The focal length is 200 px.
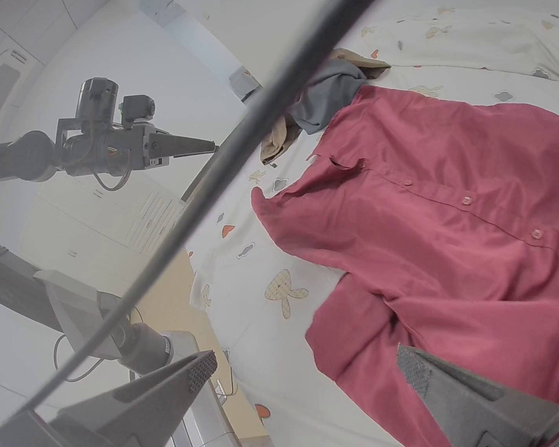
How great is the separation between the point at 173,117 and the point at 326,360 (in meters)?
3.361

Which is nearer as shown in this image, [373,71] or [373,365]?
[373,365]

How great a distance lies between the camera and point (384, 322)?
157 mm

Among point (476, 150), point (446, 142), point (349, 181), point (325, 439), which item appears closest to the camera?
point (325, 439)

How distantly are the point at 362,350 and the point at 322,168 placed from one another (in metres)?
0.292

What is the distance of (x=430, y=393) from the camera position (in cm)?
4.8

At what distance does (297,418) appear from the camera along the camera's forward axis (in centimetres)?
18.1

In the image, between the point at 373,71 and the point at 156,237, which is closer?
the point at 373,71

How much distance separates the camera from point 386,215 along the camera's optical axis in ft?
0.826

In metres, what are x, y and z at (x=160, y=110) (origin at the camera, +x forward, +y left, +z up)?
(2.524, 1.666, 1.596)

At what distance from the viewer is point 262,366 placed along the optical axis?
0.259 metres

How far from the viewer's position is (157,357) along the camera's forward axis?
0.927 ft

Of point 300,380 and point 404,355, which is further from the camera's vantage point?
point 300,380

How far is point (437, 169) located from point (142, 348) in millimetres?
518

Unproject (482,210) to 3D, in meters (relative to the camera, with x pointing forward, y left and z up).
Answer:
(0.160, -0.219, 0.023)

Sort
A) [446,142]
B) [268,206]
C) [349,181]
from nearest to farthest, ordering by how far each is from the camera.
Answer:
1. [446,142]
2. [349,181]
3. [268,206]

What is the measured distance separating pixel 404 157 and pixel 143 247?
2803mm

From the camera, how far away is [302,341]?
242 millimetres

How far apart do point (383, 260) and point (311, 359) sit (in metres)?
0.154

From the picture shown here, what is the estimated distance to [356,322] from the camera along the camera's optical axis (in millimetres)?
169

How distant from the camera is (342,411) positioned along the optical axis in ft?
0.511

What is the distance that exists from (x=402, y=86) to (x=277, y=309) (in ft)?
1.919

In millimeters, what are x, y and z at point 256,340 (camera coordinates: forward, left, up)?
(295, 41, -185)
